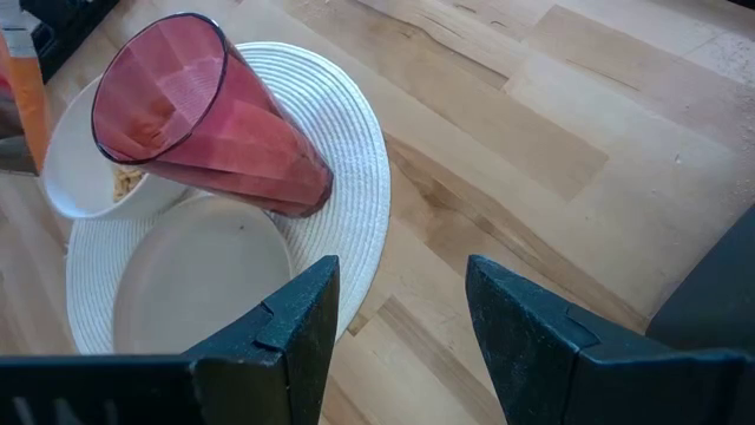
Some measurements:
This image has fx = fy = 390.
Find the depth of the pink tumbler at <231, 142>.
around 8.1 inches
Can you estimate how wide the pink tumbler at <231, 142> actually is?
around 3.1 inches
